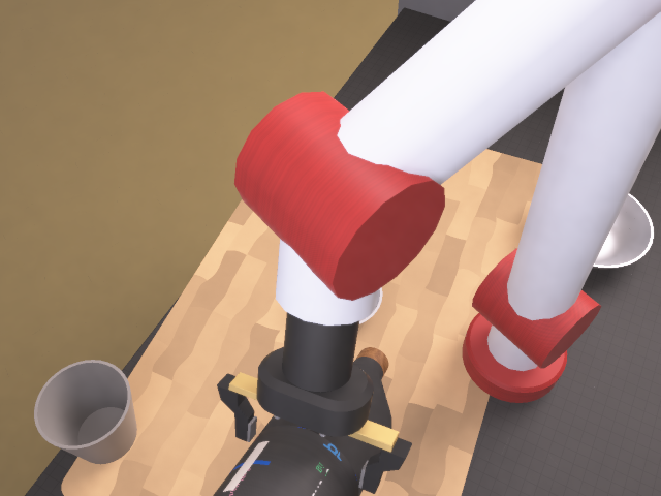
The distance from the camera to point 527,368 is 70.8 centimeters.
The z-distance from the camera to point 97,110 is 225.9 centimeters.
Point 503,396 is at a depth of 71.7 centimeters.
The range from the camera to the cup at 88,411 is 71.2 centimeters.
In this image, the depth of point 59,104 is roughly 227.5 centimeters.
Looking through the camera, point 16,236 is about 194.1 centimeters away.
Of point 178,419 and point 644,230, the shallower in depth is point 178,419.
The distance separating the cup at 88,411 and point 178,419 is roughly 9.6 centimeters.
